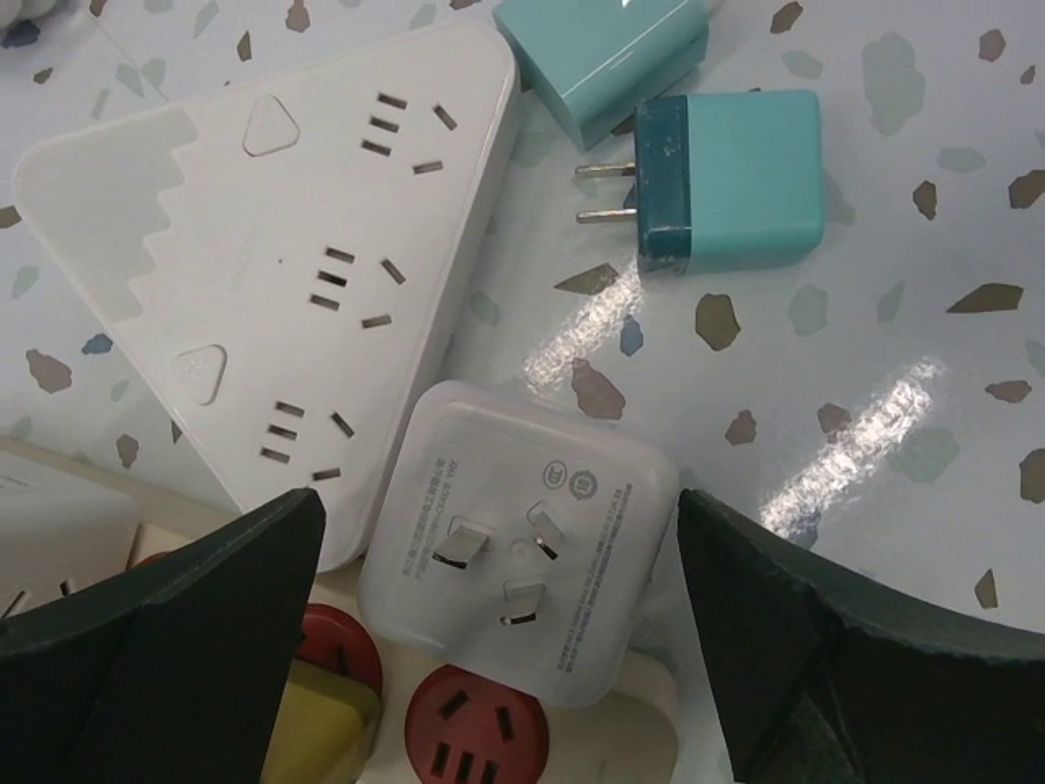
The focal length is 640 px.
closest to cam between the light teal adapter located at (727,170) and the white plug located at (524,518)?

white plug

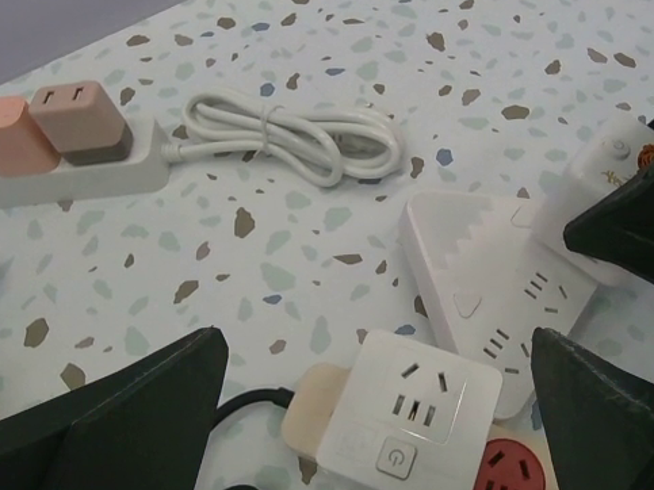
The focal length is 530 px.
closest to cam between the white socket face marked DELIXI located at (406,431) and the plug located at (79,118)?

white socket face marked DELIXI

